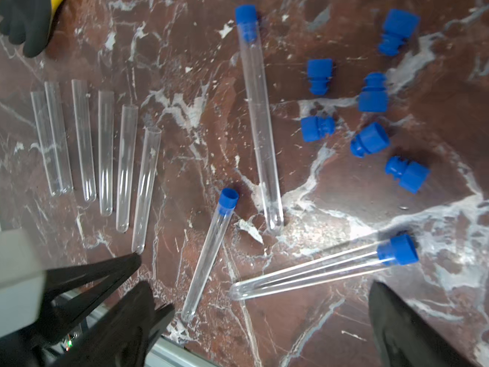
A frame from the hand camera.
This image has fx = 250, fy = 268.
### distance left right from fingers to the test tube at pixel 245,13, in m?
0.011 meters to the left

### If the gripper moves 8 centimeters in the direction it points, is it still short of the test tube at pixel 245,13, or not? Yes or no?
Yes

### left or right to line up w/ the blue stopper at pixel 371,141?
Right

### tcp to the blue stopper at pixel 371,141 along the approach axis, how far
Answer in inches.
2.8 inches

